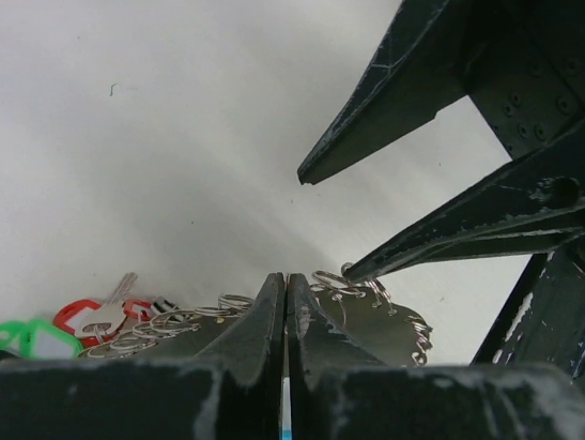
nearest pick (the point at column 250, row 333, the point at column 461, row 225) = the point at column 250, row 333
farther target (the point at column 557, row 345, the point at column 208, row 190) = the point at column 557, row 345
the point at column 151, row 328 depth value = 23 cm
